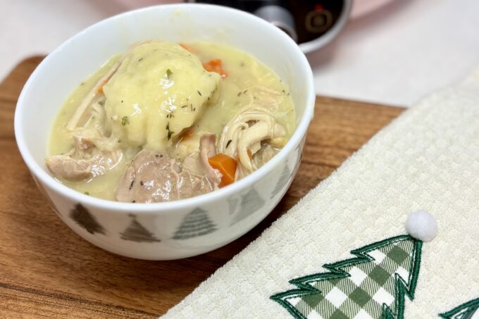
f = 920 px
Query: Guess how far the bowl rim at x=180, y=201 is from the lens. I need it in centimetres.
Result: 43.9
Query: Tell me the distance from the camera to the chicken chunk at x=169, y=175. I need it in centimetres.
Result: 47.7
Query: Next, the distance between the chicken chunk at x=169, y=175 and the bowl rim at x=180, y=201. I need it in centimetres.
Result: 4.1
Query: Tell me the distance from the viewpoint to the surface at x=473, y=239. I need it in centimetres.
Result: 48.8
Query: distance from the surface at x=151, y=275 to the surface at x=114, y=289, in centimetres?
Result: 2.2
Query: Where along the depth axis is the surface at x=151, y=275, counting from the camera, in centimetres?
Result: 50.8
Query: how far is it the surface at x=266, y=288 to the surface at x=473, y=239
I need it in centimetres.
Result: 11.3
Query: Estimate the camera's range to the surface at x=114, y=289. I need it in centimetres.
Result: 50.1
